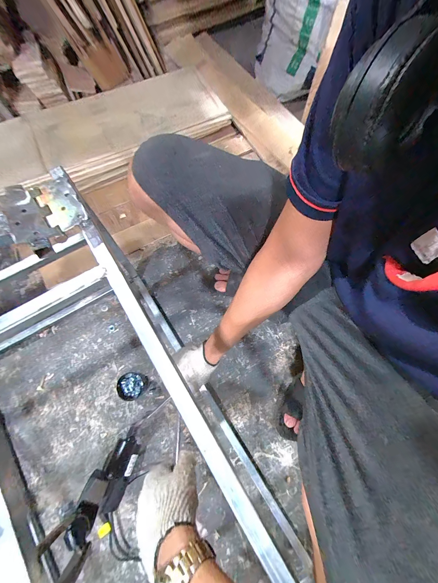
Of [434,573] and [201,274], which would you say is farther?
[201,274]

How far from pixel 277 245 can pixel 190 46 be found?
1.08m

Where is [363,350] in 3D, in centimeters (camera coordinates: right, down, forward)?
(20.1, 8.3, 32.3)

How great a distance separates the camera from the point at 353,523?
199mm

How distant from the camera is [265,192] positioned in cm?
32.7

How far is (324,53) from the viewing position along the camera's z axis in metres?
0.66

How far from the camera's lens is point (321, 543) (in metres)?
0.21

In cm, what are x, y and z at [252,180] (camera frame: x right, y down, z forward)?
(4.6, -15.3, 31.9)

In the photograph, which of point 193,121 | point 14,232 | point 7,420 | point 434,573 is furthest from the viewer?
point 193,121

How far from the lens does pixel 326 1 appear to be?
61.0 centimetres

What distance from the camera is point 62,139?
2.197 feet

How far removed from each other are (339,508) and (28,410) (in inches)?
25.85

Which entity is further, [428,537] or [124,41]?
[124,41]

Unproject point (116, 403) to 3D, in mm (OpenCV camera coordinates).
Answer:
(-250, 272, 562)

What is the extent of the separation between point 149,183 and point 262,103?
2.626 ft

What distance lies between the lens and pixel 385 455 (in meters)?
0.23

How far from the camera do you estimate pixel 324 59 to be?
0.66 metres

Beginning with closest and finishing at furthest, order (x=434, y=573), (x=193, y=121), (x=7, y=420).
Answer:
(x=434, y=573), (x=7, y=420), (x=193, y=121)

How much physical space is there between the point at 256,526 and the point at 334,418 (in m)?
0.13

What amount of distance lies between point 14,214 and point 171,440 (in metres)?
0.53

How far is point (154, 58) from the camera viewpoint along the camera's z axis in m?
0.90

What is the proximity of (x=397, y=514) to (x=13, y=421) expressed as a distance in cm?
72.2

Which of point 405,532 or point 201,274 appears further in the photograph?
point 201,274
